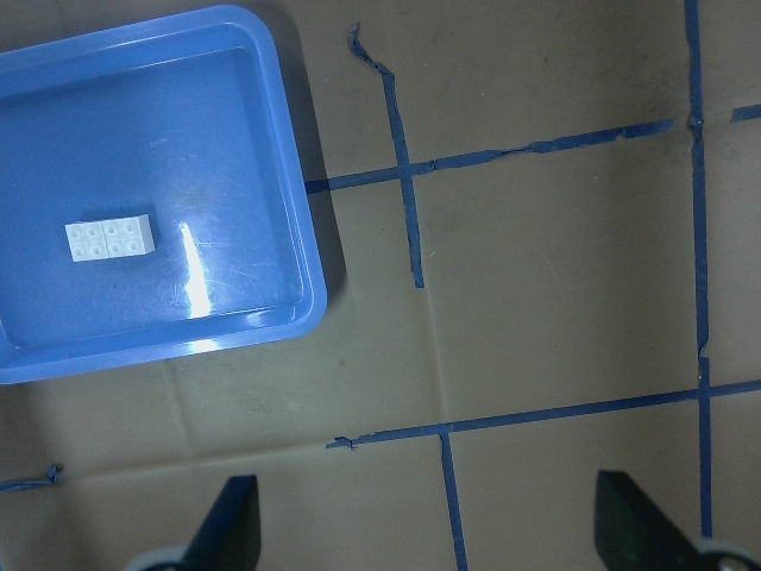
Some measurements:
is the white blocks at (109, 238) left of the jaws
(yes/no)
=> yes
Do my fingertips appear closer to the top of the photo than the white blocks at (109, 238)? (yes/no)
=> no
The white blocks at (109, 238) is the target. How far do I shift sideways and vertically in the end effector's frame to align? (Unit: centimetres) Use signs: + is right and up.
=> -24.3, 6.9
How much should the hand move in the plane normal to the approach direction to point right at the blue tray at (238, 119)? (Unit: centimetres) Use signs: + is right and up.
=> -13.2, 16.7
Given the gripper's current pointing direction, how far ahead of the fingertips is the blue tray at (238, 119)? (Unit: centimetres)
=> 30.9
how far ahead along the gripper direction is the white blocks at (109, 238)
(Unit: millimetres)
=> 310
